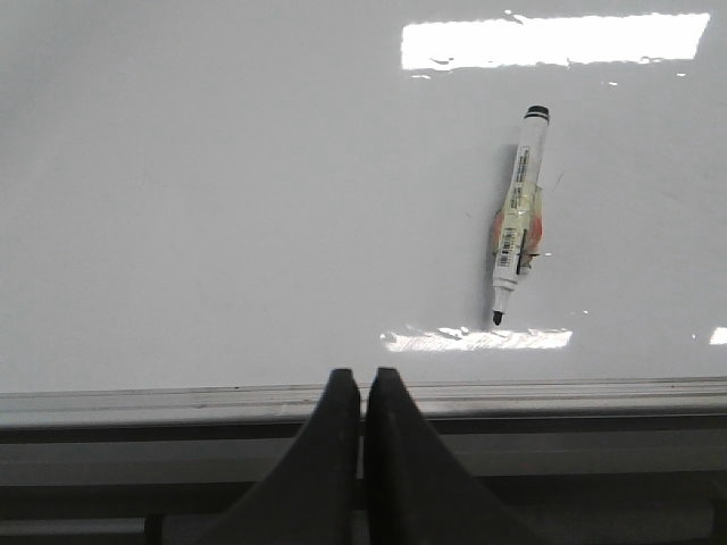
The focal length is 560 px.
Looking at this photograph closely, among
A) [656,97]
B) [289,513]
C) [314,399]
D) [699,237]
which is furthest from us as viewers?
[656,97]

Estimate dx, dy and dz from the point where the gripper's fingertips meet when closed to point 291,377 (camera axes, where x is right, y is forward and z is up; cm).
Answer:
(-4.2, 21.3, -4.2)

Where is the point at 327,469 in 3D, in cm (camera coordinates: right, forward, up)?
(-0.5, 7.7, -3.0)

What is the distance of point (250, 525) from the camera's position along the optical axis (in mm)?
64

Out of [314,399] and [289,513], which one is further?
[314,399]

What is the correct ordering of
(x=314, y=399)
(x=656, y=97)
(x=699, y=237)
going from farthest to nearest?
(x=656, y=97), (x=699, y=237), (x=314, y=399)

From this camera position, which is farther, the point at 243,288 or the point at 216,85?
the point at 216,85

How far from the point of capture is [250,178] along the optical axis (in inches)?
14.22

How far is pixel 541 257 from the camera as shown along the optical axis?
34.8 centimetres

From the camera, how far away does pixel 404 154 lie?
366 mm

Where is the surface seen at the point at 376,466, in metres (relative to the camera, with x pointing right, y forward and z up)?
(0.002, 0.091, -0.035)

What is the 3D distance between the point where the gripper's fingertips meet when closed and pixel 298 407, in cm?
21.4

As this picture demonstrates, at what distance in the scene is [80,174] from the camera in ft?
1.181

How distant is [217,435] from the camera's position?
33.0cm

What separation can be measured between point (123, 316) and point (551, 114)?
300 millimetres

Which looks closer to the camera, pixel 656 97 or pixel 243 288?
pixel 243 288

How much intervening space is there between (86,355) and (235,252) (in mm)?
104

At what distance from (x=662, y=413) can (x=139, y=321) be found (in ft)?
1.033

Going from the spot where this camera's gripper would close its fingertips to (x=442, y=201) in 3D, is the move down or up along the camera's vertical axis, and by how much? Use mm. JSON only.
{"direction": "up", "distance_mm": 64}

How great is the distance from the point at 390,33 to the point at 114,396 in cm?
29.3

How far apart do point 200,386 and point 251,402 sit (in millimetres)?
33

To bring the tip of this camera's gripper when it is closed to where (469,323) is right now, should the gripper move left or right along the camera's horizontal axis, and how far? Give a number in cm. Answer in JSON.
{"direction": "right", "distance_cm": 6.4}

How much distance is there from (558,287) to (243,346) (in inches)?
7.63

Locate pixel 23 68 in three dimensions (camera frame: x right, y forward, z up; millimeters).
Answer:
(-228, 378, 121)

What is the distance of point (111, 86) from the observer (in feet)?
1.237

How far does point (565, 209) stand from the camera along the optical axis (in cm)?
35.6

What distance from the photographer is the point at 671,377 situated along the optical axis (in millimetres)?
332
